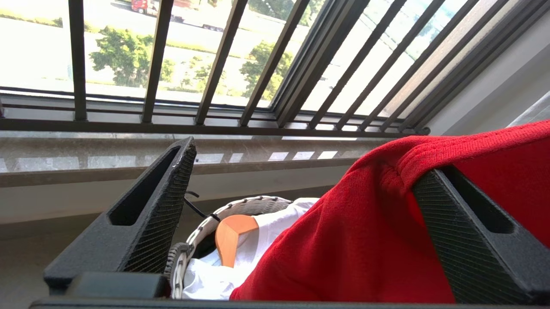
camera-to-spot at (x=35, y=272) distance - 65 cm
